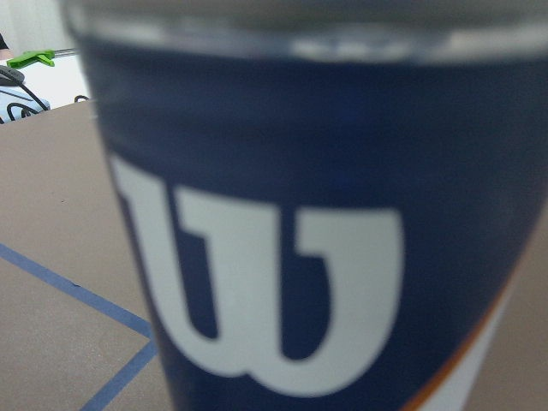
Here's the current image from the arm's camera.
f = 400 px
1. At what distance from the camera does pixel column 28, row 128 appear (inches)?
20.1
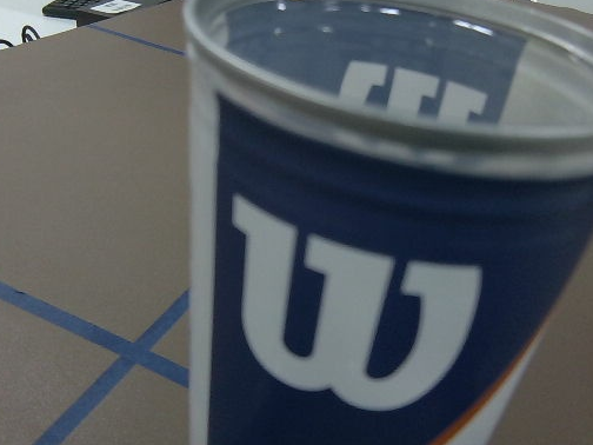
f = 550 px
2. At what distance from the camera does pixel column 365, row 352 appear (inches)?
3.3
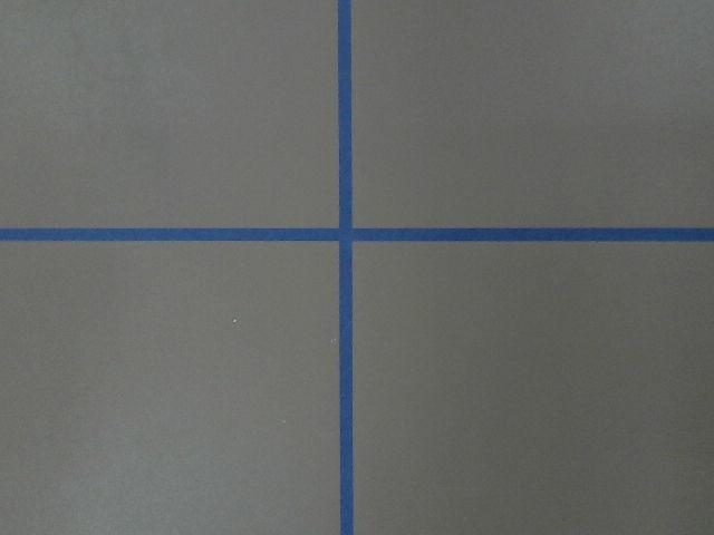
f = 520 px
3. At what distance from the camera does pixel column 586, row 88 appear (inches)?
14.0
